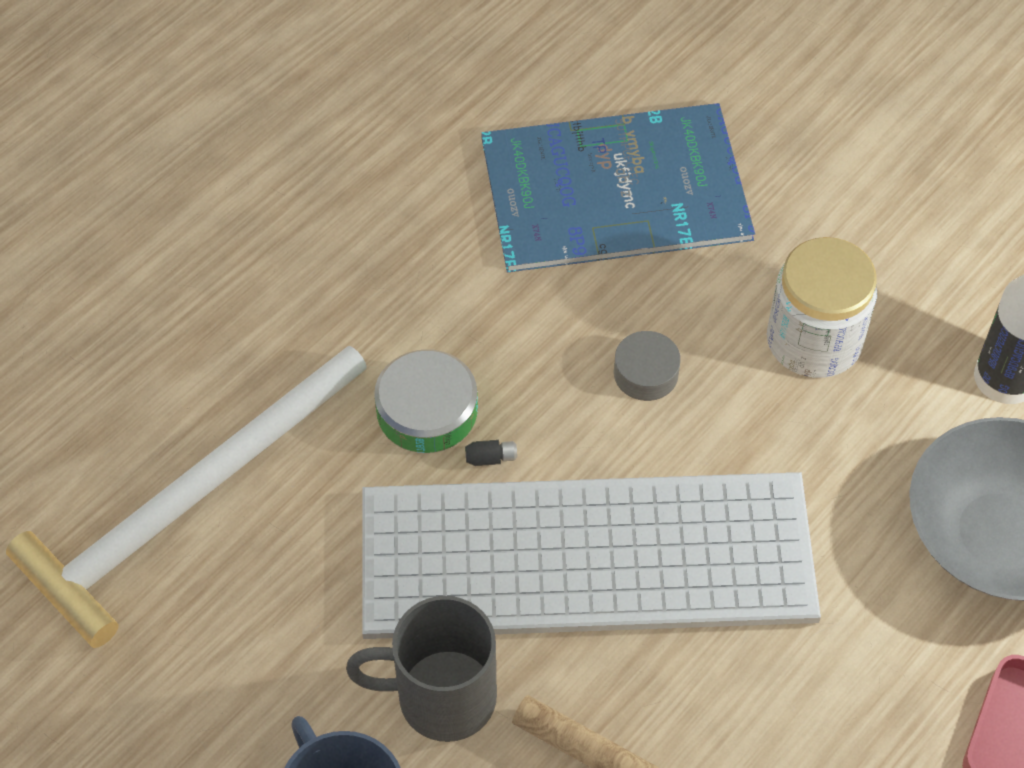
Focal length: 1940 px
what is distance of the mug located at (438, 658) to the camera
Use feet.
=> 4.9 feet
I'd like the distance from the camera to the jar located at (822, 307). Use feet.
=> 5.1 feet
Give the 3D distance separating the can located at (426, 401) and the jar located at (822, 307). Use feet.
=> 1.1 feet
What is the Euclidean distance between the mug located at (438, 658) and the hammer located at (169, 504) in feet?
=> 0.8 feet
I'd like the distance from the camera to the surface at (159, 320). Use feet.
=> 5.5 feet
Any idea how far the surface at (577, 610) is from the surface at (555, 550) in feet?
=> 0.2 feet
